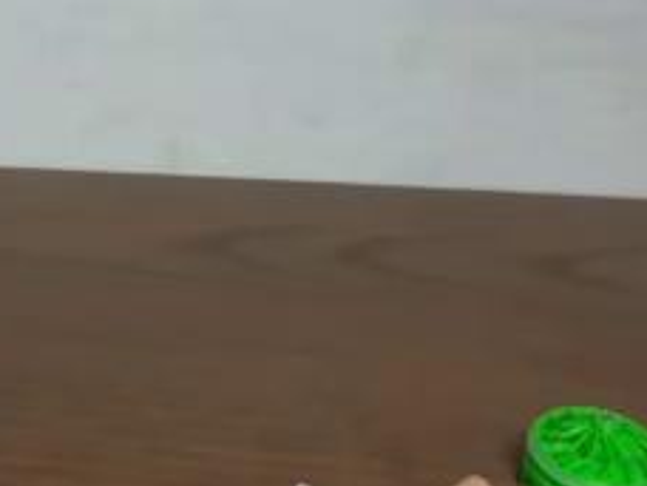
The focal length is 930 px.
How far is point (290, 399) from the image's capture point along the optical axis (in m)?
0.404

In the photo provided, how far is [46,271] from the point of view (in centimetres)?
48.7

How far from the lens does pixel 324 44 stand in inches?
22.79

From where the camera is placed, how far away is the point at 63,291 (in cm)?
47.0

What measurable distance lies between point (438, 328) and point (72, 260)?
0.657 feet

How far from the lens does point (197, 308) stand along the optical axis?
0.467 m

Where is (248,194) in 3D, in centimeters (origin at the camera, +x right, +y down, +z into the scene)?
(-5.0, -3.0, 59.6)

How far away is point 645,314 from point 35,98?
0.384 meters

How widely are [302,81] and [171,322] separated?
20.4 centimetres

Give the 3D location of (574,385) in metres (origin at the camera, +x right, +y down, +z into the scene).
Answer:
(0.114, 0.066, 0.436)

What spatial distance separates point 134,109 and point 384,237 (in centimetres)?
18.0

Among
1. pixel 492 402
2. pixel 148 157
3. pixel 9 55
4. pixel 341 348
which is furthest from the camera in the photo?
pixel 148 157

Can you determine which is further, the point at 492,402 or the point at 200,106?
the point at 200,106

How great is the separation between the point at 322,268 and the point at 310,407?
5.08 inches

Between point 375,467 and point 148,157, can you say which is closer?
point 375,467

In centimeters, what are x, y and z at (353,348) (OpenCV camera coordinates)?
(1.3, 5.1, 44.8)

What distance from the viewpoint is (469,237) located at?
56.6 centimetres

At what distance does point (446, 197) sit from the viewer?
615mm

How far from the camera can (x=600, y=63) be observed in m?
0.593

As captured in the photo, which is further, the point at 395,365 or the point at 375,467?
the point at 395,365

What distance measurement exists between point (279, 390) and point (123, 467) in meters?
0.085

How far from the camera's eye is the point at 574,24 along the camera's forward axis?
0.582 metres

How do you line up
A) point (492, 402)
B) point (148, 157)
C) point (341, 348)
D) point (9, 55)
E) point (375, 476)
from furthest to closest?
point (148, 157) → point (9, 55) → point (341, 348) → point (492, 402) → point (375, 476)
